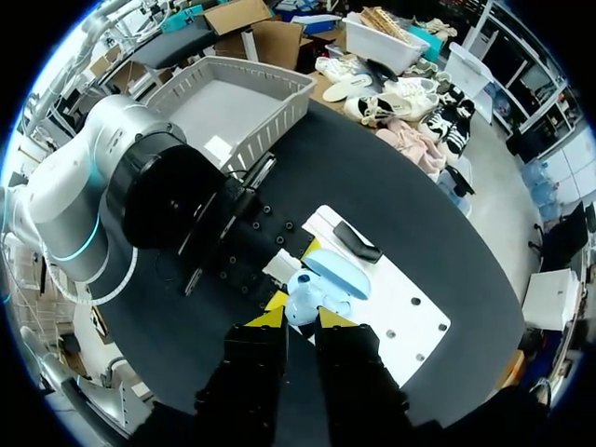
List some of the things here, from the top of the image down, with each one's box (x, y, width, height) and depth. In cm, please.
gray plastic crate: [147, 56, 169, 116]; 33.6 cm
white slipper: [322, 74, 50, 28]; 60.4 cm
white sneaker: [384, 77, 55, 21]; 53.8 cm
white sneaker: [344, 92, 68, 36]; 54.4 cm
black sneaker: [418, 105, 43, 37]; 53.2 cm
black plastic part: [106, 133, 119, 117]; 7.9 cm
white board: [265, 206, 186, 180]; 24.0 cm
black plastic part: [333, 221, 50, 43]; 24.5 cm

